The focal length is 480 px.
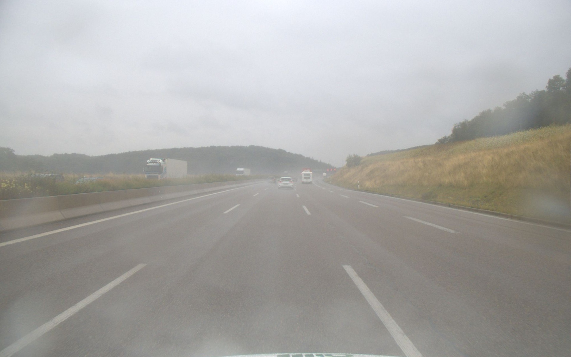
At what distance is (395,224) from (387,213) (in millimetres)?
4967

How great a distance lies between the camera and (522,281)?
730 cm

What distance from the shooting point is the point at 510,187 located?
2973cm

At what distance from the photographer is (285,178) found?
55125 mm

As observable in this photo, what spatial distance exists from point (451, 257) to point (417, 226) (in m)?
6.00

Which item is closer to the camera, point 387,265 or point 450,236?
point 387,265

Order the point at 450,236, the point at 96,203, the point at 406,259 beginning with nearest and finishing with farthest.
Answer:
the point at 406,259 → the point at 450,236 → the point at 96,203

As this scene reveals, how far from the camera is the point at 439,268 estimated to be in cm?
832

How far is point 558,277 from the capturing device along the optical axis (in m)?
7.55

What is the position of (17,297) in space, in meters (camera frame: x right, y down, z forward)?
(-3.54, 1.51, 6.25)

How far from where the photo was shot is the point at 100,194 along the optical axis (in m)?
19.4

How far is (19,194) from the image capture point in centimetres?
1385

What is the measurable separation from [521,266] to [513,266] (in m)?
0.14

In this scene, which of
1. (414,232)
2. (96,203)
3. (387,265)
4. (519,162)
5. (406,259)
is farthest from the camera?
(519,162)

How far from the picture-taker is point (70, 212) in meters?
16.6

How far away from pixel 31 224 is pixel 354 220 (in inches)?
412

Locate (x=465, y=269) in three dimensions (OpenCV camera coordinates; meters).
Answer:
(2.96, 1.51, 8.12)

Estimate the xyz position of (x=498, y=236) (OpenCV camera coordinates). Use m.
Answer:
(5.57, 1.54, 12.81)

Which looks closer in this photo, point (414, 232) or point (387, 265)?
point (387, 265)

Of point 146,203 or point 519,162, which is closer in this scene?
point 146,203

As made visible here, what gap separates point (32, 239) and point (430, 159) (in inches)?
1897

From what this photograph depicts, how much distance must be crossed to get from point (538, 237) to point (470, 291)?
737 centimetres

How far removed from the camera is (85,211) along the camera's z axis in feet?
58.3
